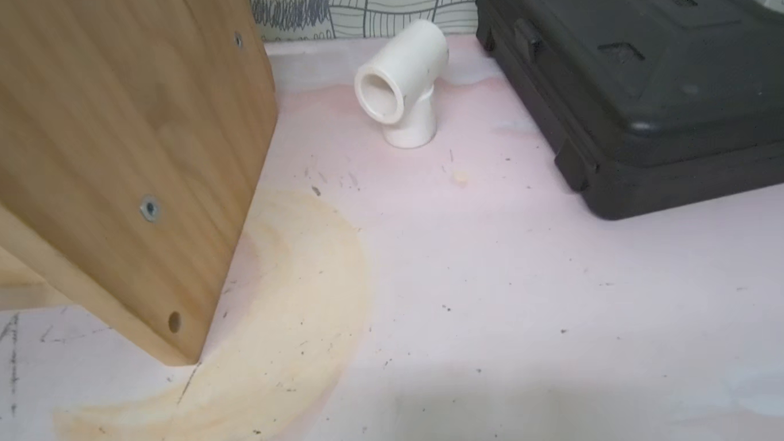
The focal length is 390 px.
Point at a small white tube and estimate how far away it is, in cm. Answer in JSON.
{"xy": [394, 81], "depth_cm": 21.4}
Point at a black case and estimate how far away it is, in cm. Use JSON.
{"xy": [692, 96], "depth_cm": 18.2}
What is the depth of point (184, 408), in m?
0.163
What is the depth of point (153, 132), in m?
0.149
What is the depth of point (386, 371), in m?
0.172
